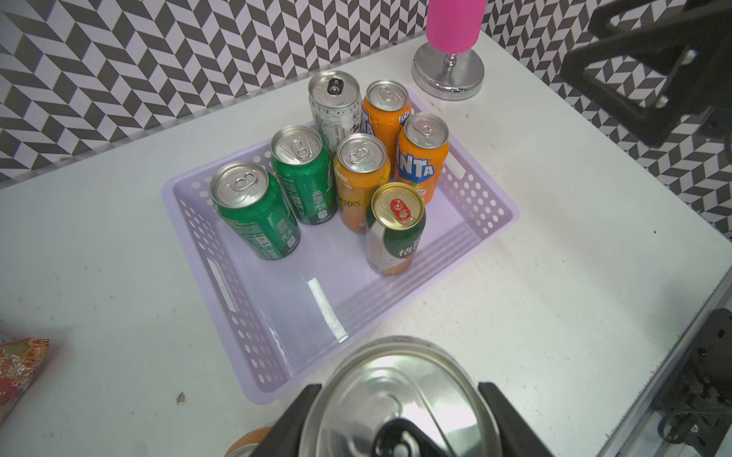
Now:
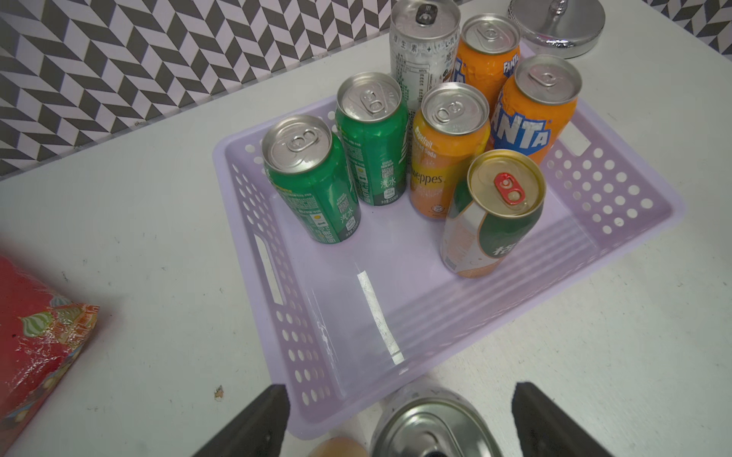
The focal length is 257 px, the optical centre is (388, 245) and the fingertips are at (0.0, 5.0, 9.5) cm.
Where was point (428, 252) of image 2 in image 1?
[359, 257]
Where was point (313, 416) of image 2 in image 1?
[269, 388]
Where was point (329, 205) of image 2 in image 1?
[270, 229]
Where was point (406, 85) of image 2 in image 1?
[326, 134]
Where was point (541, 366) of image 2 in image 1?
[445, 333]
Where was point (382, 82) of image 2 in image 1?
[307, 133]
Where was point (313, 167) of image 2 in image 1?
[255, 202]
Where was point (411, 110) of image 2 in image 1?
[331, 152]
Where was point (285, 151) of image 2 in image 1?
[230, 190]
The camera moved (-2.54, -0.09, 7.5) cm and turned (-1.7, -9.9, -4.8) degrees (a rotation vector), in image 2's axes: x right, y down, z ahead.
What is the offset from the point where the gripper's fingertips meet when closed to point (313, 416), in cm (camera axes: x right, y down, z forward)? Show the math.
In image 1: (269, 388)
Lens distortion: small
Without the rotation = (269, 388) rotated by (1.7, 9.9, 4.8) degrees = (311, 362)
Shift in y = 362 - 416 = -54 px
Pixels from centre = 362 - 245 = 117 px
Depth = (focal length * move down - pixels from centre * move ahead) / shift = (257 * (-0.09) - 117 * 7.5) / (-54) = (-23.13 - 877.5) / (-54) = -900.63 / (-54) = 16.7 cm
Right of the camera ≈ -4.9 cm
Down from the camera ≈ 10.5 cm
Offset = (right, down, depth) - fingertips = (-4.9, 10.5, 16.7) - (0.0, 5.0, 9.5) = (-4.9, 5.5, 7.2) cm
Would the fingertips close on that exact spot? no
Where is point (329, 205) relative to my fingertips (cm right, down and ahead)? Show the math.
In image 1: (270, 229)
Lens distortion: small, but non-square pixels can throw off triangulation
Depth by eye ≈ 22.6 cm
Right of the camera ≈ -5.2 cm
Down from the camera ≈ -3.3 cm
Offset = (right, down, depth) - fingertips = (-5.2, -3.3, 22.6) - (0.0, 5.0, 9.5) = (-5.2, -8.3, 13.1) cm
Would the fingertips close on that exact spot? no
